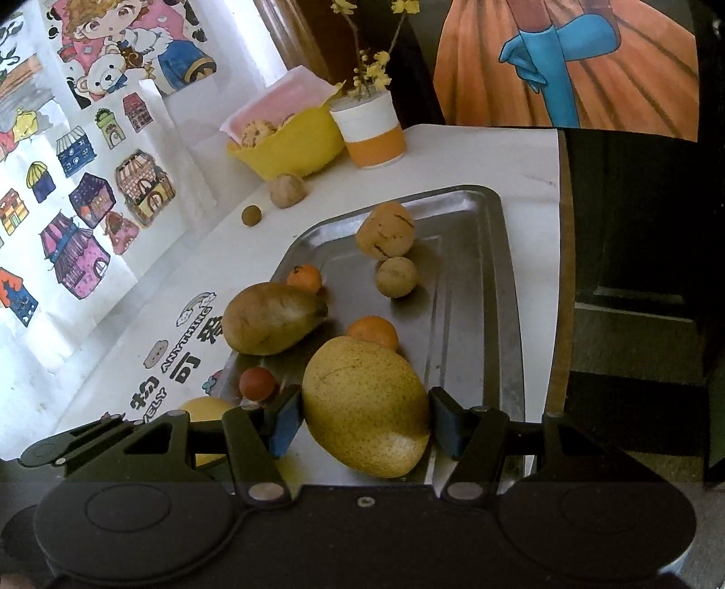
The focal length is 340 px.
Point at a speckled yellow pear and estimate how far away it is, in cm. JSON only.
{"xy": [367, 408], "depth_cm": 11.3}
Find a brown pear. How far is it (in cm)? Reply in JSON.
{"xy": [272, 323], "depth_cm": 21.6}
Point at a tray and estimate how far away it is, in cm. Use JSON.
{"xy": [472, 293], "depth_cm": 21.1}
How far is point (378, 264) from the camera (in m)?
0.28
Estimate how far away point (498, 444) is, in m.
0.07
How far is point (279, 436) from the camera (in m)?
0.10
